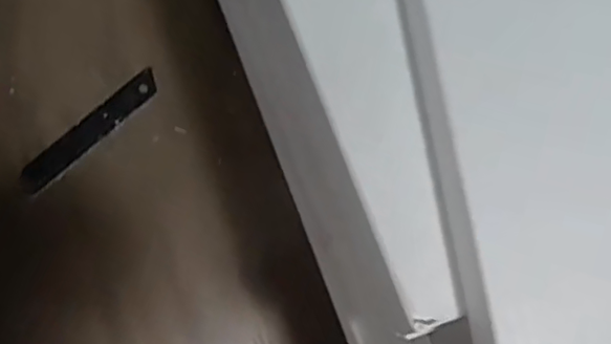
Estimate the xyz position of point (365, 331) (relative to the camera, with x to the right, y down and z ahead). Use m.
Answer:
(0.023, 0.062, 0.257)

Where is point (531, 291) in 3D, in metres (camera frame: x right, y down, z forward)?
(0.259, 0.136, 0.771)

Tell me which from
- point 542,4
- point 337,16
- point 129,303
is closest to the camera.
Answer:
point 337,16

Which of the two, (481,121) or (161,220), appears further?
(481,121)

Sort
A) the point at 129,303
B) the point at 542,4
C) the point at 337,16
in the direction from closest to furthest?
the point at 337,16 → the point at 129,303 → the point at 542,4

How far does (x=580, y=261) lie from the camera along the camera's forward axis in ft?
2.52

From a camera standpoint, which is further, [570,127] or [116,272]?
[570,127]

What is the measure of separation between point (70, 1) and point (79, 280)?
0.528 feet

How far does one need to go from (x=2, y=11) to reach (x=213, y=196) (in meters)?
0.16

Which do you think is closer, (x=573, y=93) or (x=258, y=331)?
(x=258, y=331)

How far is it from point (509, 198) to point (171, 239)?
1.695 ft

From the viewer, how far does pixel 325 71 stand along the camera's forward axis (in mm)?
203

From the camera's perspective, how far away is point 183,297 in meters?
0.36

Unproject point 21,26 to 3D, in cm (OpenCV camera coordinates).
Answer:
(-16.4, -8.4, 37.0)

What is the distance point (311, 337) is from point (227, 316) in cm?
4.7

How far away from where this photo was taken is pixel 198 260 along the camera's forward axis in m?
0.37

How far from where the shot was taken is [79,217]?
1.188 feet

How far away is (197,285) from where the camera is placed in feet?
1.19

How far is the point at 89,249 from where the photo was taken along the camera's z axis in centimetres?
36.0

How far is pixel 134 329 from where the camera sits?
34.9 cm

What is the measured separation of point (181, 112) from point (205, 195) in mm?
51

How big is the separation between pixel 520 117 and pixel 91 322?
0.58m

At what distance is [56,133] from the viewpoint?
0.37m
